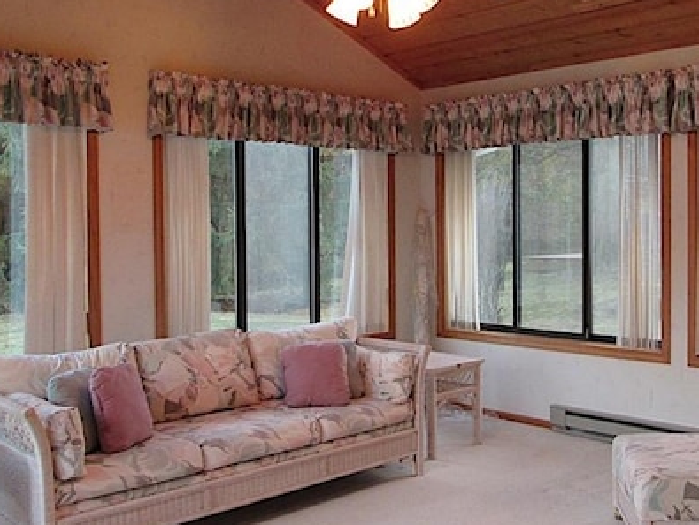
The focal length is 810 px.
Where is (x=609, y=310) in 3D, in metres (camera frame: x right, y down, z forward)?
(1.77, 0.33, 5.41)

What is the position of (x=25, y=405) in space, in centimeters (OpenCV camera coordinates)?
(-130, 58, 346)

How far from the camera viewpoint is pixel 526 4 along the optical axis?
16.1 feet

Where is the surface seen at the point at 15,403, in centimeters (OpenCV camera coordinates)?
(-135, 57, 349)

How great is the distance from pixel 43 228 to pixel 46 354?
26.2 inches

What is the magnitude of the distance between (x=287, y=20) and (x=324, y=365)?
8.10ft

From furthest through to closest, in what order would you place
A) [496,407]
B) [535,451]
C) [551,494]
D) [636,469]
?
1. [496,407]
2. [535,451]
3. [551,494]
4. [636,469]

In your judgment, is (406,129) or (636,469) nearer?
(636,469)

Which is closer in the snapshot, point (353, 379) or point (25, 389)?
point (25, 389)

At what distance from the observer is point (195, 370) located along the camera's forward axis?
440 centimetres

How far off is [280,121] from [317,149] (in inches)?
20.9

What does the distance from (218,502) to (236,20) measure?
3.07 m

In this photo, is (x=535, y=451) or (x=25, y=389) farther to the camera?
(x=535, y=451)

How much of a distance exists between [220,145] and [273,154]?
427 mm

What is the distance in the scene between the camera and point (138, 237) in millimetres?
4893

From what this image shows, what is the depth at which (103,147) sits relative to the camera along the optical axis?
4.73m

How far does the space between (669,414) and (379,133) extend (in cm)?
283

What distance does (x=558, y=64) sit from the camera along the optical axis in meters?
5.47

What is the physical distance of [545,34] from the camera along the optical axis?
17.0ft

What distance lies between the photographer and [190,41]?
512 centimetres

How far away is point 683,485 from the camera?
3235 mm

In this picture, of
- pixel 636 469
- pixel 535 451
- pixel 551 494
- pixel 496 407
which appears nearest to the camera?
pixel 636 469

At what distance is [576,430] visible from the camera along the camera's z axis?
18.0 feet
